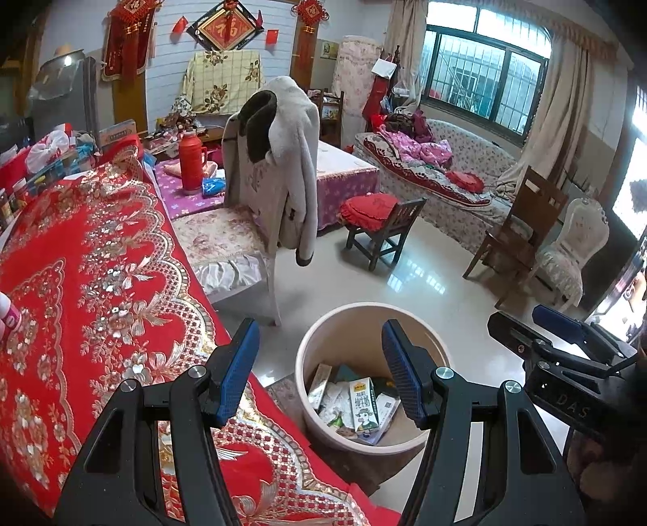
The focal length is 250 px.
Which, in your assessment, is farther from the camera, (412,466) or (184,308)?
(412,466)

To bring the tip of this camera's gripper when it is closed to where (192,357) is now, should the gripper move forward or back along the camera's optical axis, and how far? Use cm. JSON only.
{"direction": "forward", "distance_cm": 14.2}

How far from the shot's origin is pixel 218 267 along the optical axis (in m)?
0.79

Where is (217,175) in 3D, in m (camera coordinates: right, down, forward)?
(-0.582, -0.508, 1.267)

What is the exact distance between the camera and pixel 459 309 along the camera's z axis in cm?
142.4

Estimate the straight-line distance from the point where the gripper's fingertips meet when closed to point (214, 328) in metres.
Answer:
0.25

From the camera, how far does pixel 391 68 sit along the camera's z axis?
2276 mm

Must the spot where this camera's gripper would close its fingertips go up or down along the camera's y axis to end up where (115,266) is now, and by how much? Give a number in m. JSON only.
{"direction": "up", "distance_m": 0.032}

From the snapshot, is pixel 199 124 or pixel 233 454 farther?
pixel 199 124

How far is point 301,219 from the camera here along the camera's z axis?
30.33 inches

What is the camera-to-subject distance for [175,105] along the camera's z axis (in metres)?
1.83

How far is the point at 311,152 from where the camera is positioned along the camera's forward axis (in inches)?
26.91

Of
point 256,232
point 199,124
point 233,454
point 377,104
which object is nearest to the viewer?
point 233,454

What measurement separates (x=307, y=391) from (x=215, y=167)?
1.23 metres

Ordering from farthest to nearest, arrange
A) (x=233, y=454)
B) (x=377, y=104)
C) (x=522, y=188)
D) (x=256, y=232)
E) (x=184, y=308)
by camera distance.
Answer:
1. (x=377, y=104)
2. (x=522, y=188)
3. (x=256, y=232)
4. (x=184, y=308)
5. (x=233, y=454)

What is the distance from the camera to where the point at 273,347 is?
3.645ft

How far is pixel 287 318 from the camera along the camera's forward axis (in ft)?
4.07

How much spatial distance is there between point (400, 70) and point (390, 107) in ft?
1.94

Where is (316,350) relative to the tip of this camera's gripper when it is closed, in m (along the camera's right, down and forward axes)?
(-0.007, 0.119, 0.302)

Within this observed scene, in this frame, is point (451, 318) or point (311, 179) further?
point (451, 318)

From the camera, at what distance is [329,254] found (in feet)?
5.40

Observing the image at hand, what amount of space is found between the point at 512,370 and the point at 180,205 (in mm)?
2098

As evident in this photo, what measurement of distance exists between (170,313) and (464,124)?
329.9cm

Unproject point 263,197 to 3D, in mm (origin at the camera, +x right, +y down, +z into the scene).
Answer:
(-200, -238, 845)

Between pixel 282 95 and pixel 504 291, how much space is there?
2007 millimetres

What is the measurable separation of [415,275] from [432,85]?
2.85 metres

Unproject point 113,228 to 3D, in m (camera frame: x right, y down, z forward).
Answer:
(-0.486, -0.087, 0.433)
